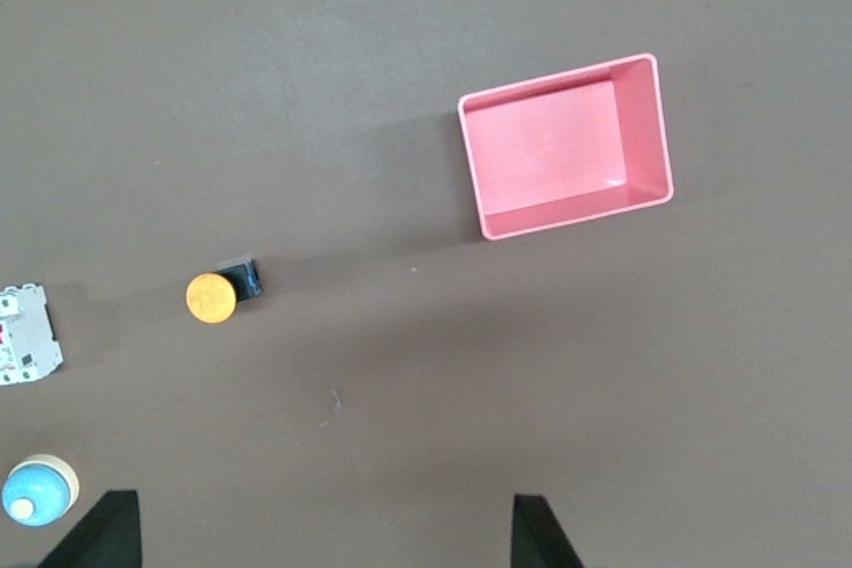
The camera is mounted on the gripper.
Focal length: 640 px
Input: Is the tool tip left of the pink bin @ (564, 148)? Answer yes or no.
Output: yes
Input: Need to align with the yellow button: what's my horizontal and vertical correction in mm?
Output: Roughly 109mm to the left and 12mm up.
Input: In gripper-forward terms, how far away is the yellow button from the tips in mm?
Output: About 320mm.
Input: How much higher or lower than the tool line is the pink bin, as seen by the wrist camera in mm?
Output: Around 127mm up, I think.
